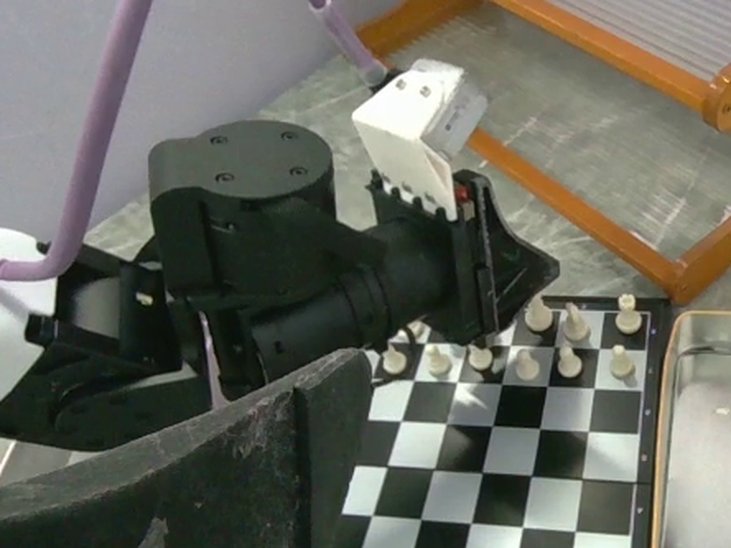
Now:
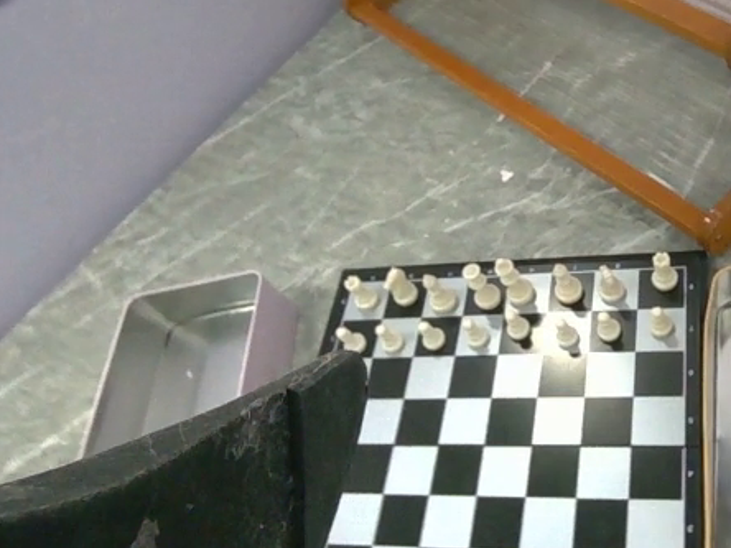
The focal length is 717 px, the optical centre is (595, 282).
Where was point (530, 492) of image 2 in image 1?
[477, 519]
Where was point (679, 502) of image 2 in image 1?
[626, 538]
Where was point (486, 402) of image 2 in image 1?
[441, 427]
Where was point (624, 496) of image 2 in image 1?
[572, 528]
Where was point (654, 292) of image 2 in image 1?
[617, 333]
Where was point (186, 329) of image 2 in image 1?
hidden
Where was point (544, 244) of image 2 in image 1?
hidden
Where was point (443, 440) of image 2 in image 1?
[393, 462]
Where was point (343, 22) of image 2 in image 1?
[340, 65]
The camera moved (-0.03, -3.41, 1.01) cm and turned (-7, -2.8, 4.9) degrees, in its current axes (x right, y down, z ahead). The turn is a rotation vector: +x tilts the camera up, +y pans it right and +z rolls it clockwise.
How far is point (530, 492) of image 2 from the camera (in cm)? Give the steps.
In image 1: (477, 519)
Lens distortion: small
With the camera's turn undone = (477, 519) rotated by (7, 2.8, -4.9) degrees = (532, 431)
Disparity in y = 431 - 492 = -61 px
Pixels from centre = 431 - 282 = 149 px
Depth = (focal length · move down - pixels from centre · move ahead) / disparity = (717 · (-3.41) - 149 · 1.01) / (-61) = (-2444.97 - 150.49) / (-61) = -2595.46 / (-61) = 42.5 cm
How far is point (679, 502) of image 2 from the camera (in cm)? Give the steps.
In image 1: (626, 538)
Lens distortion: small
With the camera's turn undone = (626, 538) rotated by (7, 2.8, -4.9) degrees = (677, 439)
Disparity in y = 439 - 502 = -63 px
Pixels from centre = 439 - 282 = 157 px
Depth = (focal length · move down - pixels from centre · move ahead) / disparity = (717 · (-3.41) - 157 · 1.01) / (-63) = (-2444.97 - 158.57) / (-63) = -2603.54 / (-63) = 41.3 cm
